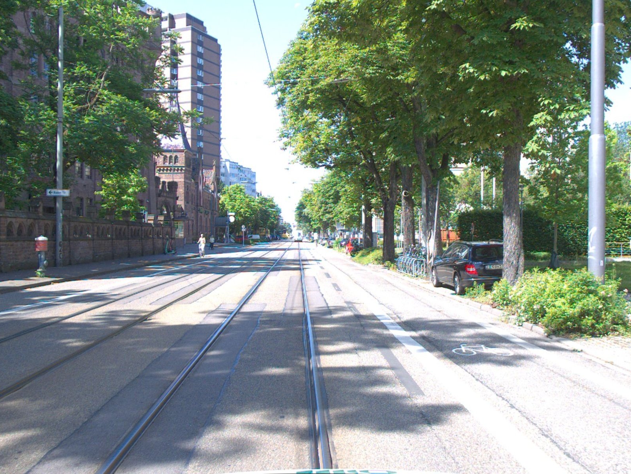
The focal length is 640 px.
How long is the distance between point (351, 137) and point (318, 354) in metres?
29.2

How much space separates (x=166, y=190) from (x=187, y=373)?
2854 inches

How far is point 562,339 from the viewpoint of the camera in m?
10.0

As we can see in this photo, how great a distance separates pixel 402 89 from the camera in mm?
21663

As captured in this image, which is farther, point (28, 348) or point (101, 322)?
point (101, 322)

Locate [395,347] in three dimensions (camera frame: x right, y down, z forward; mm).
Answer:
(1102, 1453, 8804)

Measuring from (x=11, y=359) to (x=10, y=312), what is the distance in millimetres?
5466

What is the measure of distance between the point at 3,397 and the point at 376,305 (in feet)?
29.8

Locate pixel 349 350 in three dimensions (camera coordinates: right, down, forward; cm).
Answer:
(46, 145, 859)

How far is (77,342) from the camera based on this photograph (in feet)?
29.8

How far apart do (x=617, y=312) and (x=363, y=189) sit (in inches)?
1365

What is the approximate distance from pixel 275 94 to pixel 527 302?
21761 millimetres

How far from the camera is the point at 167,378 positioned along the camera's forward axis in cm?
680

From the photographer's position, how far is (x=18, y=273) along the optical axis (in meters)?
23.6

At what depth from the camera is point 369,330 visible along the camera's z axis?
1040cm

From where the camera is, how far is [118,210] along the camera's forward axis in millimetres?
44255

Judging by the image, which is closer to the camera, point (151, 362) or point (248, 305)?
point (151, 362)

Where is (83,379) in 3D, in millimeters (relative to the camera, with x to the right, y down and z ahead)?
(-2454, 1427, 6728)

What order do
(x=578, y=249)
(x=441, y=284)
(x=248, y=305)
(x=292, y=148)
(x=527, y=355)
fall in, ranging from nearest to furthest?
1. (x=527, y=355)
2. (x=248, y=305)
3. (x=441, y=284)
4. (x=578, y=249)
5. (x=292, y=148)

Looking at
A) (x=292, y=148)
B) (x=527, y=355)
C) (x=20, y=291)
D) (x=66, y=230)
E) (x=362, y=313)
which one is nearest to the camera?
(x=527, y=355)

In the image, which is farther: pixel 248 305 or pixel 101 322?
pixel 248 305

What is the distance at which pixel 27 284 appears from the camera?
1970 centimetres

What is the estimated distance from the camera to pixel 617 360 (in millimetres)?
8405
